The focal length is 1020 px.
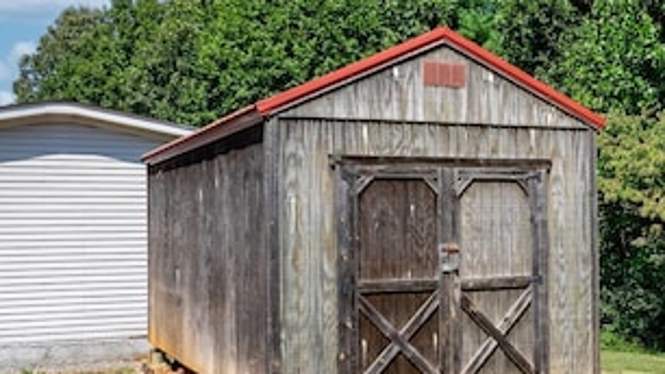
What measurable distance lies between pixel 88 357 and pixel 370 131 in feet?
24.7

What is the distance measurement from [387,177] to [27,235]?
8.09 meters

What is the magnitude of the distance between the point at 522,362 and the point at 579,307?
2.60 feet

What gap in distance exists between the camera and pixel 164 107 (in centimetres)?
4066

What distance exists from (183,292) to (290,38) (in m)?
19.6

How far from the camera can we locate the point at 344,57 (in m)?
29.9

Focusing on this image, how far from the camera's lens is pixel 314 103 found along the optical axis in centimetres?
848

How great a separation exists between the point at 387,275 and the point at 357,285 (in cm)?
30

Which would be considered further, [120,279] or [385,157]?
[120,279]

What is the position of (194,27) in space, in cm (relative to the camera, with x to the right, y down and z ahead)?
(-497, -583, 3840)

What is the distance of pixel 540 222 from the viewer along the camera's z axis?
9.16 metres

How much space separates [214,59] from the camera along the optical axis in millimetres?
32168

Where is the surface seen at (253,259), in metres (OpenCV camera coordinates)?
(-0.66, 0.62, 8.79)

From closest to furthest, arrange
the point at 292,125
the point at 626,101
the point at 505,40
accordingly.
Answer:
the point at 292,125, the point at 626,101, the point at 505,40

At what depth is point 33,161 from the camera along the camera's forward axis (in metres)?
15.2

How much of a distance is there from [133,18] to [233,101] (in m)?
19.7

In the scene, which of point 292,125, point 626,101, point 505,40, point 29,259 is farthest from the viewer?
point 505,40

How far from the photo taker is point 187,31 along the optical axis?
134ft

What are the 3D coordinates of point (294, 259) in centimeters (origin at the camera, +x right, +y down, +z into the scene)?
(-30, 59, 834)

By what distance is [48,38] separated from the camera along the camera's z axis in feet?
212

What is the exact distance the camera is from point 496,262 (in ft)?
29.6

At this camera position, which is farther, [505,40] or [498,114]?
[505,40]
